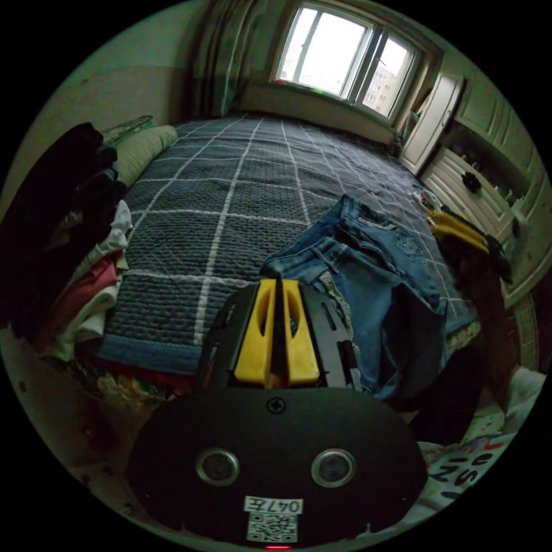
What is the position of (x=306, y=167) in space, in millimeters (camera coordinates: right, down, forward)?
(145, -528, 688)

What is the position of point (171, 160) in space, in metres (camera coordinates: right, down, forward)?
(-0.476, -0.530, 0.549)

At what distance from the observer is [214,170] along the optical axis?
1.739 feet

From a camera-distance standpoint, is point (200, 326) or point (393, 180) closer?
point (200, 326)

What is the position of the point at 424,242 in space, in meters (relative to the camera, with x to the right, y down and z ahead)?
(0.804, -0.188, 0.659)

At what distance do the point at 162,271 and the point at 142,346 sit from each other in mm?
150

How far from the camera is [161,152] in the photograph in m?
0.587

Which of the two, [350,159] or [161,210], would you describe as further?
[350,159]

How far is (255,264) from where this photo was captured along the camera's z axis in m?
0.335

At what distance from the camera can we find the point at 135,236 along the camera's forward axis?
31.0 cm

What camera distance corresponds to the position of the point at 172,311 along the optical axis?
9.68 inches

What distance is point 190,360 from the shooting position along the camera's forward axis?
0.212 meters

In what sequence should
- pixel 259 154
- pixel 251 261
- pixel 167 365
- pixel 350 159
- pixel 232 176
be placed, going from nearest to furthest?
pixel 167 365 → pixel 251 261 → pixel 232 176 → pixel 259 154 → pixel 350 159

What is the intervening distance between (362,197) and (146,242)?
33.91 inches

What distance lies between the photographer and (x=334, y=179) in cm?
69.9

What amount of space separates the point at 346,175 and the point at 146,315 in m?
1.053

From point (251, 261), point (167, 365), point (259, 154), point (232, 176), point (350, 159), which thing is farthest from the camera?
point (350, 159)

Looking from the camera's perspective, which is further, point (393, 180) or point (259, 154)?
point (393, 180)

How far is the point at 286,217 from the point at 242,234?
0.457ft

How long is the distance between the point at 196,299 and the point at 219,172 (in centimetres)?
50.7

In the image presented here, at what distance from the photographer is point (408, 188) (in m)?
1.122

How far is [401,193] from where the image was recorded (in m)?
0.963

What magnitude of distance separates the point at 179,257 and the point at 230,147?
755 mm
